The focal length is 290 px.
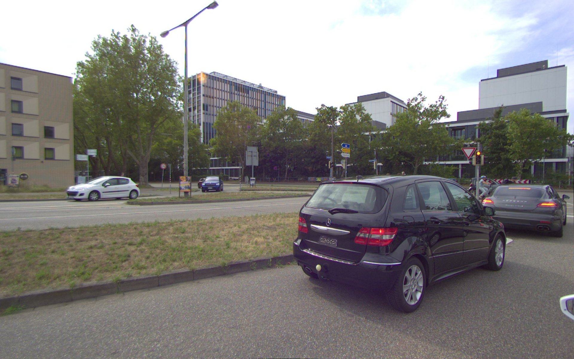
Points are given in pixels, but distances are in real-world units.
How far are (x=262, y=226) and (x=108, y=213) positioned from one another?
5847 mm

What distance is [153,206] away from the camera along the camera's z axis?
12495mm

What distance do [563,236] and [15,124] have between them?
2078 inches

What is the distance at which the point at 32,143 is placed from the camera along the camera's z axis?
3814 cm

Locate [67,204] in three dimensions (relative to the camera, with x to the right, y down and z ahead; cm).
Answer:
(-960, 96, 1276)

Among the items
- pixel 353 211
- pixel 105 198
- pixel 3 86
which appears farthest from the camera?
pixel 3 86

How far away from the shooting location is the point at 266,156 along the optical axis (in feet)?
193

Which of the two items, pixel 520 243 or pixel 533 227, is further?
pixel 533 227

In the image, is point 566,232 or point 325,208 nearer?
point 325,208

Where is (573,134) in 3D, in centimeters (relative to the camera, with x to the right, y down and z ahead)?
(3228, -512, 3340)

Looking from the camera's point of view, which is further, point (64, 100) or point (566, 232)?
point (64, 100)

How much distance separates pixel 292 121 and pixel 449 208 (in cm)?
5000

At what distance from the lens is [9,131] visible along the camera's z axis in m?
36.5

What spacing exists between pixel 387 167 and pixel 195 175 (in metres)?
49.0

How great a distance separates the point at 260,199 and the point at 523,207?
1184 cm

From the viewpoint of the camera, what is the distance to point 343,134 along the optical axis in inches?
1824

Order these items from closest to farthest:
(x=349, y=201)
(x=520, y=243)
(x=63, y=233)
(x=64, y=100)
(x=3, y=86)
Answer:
(x=349, y=201) < (x=63, y=233) < (x=520, y=243) < (x=3, y=86) < (x=64, y=100)

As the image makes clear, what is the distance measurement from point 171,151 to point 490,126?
2534 inches

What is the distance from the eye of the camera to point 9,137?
36484 millimetres

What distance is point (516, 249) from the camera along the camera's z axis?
6399 millimetres

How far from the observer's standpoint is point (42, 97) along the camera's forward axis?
38775mm

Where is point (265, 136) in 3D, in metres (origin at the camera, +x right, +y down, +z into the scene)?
(-4.64, -8.37, 56.83)

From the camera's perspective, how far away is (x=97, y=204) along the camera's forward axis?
13241 mm
